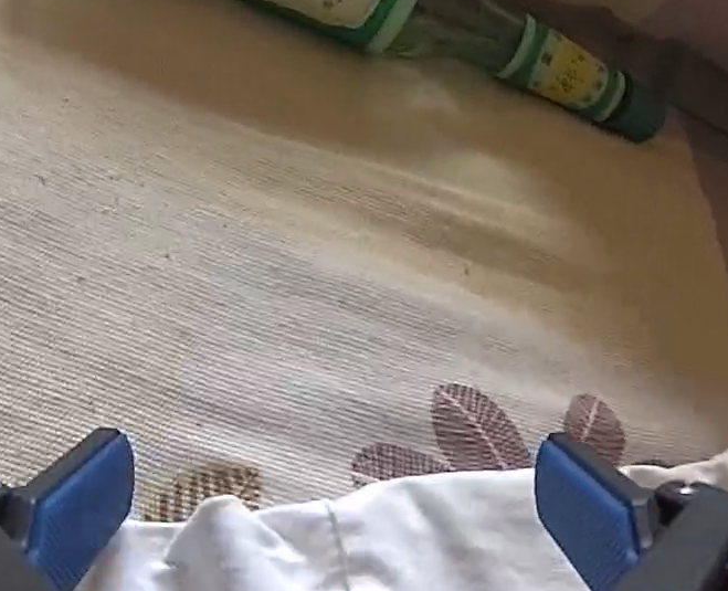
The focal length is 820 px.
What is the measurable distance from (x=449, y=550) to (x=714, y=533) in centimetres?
9.7

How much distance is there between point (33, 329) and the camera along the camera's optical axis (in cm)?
16.9

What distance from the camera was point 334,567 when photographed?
16.3 cm

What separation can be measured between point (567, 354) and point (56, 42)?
0.172 metres

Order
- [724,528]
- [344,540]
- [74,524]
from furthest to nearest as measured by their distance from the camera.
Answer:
[344,540]
[74,524]
[724,528]

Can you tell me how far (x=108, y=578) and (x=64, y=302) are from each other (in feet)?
0.207

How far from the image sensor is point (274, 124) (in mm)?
235

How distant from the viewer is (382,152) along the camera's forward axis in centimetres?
24.6

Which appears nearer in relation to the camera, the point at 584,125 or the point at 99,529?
the point at 99,529

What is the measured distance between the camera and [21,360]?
0.540 ft

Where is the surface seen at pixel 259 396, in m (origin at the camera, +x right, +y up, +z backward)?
(-0.024, -0.023, -0.186)

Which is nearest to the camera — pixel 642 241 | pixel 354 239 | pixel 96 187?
pixel 96 187

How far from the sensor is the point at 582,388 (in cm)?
22.5

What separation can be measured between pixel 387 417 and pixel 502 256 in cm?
7.0

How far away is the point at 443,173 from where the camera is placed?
25.2cm

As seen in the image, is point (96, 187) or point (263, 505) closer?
point (263, 505)

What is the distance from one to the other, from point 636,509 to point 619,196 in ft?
0.629

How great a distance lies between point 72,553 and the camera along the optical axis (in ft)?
0.366

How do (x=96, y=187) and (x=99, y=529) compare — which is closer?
(x=99, y=529)

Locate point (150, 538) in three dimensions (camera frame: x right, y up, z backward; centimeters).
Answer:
(-4.2, -4.9, -15.7)

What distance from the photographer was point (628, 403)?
22.9 centimetres

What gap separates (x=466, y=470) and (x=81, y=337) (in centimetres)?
9.6

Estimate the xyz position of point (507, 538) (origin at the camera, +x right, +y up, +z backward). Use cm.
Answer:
(3.4, -5.8, -18.7)
